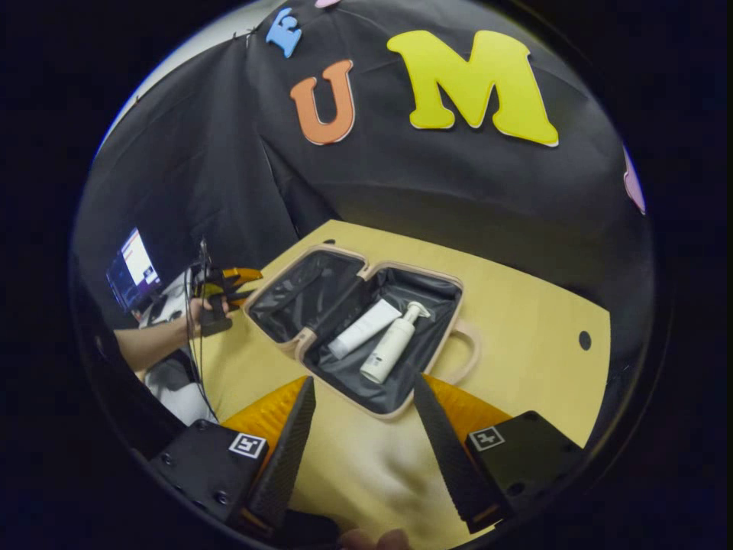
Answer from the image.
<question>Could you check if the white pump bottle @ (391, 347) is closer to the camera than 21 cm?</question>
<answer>No</answer>
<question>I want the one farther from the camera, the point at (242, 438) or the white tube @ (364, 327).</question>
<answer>white tube @ (364, 327)</answer>
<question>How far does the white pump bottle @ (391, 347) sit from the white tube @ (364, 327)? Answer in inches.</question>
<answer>3.2</answer>
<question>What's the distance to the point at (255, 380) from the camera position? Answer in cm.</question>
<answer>43.2</answer>
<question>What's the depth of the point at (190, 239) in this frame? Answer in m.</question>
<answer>0.902</answer>
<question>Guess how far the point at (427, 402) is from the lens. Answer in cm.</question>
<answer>11.1</answer>
